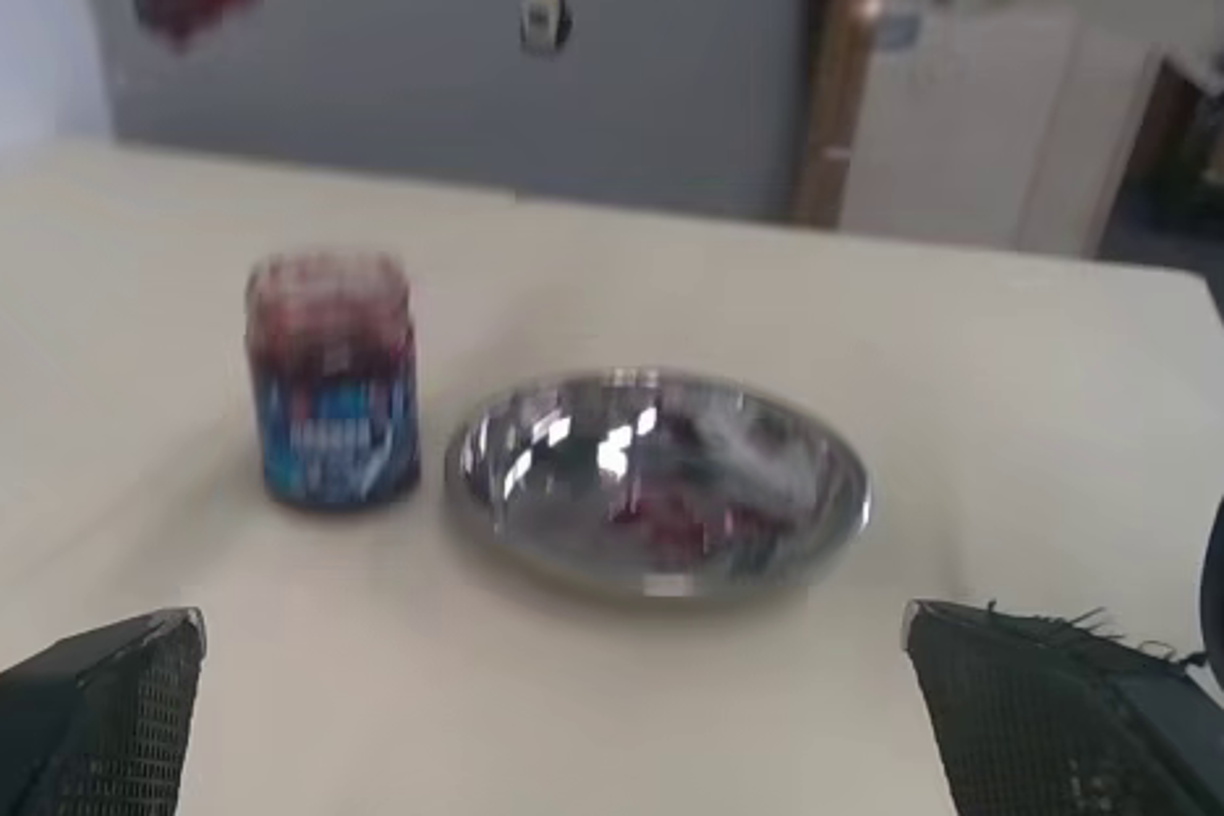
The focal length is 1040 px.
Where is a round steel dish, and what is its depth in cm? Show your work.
Pixel: (621, 479)
Edges: (445, 469), (870, 498)
Size in pixels = sqrt((870 - 445)^2 + (498 - 469)^2) = 426 px
True size ≈ 13.8 cm
Distance = focal length * true size / size in pixels = 1040 * 13.8 / 426 = 33.7 cm
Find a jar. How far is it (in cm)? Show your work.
Pixel: (330, 333)
Edges: (326, 251), (337, 507)
Size in pixels = sqrt((337 - 326)^2 + (507 - 251)^2) = 256 px
True size ≈ 8.6 cm
Distance = focal length * true size / size in pixels = 1040 * 8.6 / 256 = 34.9 cm
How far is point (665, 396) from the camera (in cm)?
39.0
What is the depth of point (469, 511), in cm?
33.2
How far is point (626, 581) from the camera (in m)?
0.306
